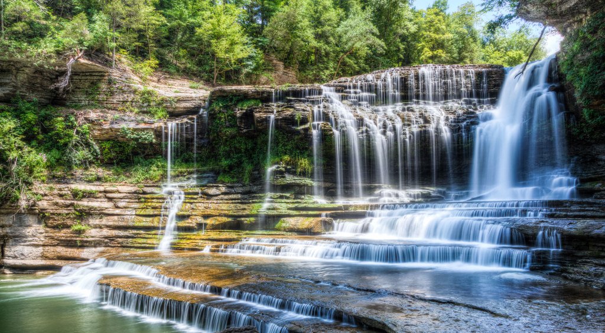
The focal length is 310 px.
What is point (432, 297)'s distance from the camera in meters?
4.84

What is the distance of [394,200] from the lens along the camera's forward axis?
1504 cm

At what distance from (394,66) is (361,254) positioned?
2446cm

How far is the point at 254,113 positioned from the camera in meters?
15.7

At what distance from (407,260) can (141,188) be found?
11689mm

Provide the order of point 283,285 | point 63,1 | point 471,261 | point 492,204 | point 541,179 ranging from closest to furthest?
point 283,285
point 471,261
point 492,204
point 541,179
point 63,1

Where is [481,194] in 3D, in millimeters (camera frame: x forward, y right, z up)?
(14828, 8608, -1352)

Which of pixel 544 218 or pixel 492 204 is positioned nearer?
pixel 544 218

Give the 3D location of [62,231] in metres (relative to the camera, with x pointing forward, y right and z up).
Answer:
(12.09, -9.43, -2.56)

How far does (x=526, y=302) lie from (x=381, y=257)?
13.0 feet

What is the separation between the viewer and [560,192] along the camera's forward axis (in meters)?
12.0

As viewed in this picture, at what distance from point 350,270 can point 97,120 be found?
15908 millimetres

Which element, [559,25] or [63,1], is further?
[63,1]

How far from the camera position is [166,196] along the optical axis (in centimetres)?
1373

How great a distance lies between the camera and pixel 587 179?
40.2 feet

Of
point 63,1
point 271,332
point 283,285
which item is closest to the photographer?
point 271,332

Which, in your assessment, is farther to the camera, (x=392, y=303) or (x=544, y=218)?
(x=544, y=218)

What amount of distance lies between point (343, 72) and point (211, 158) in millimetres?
15114

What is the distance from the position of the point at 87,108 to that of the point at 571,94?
79.3 feet

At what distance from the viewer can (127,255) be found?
10.8 meters

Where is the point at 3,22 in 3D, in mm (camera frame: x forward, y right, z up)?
(16000, -15553, 7508)

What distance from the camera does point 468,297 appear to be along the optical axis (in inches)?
191

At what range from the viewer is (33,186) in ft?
41.8
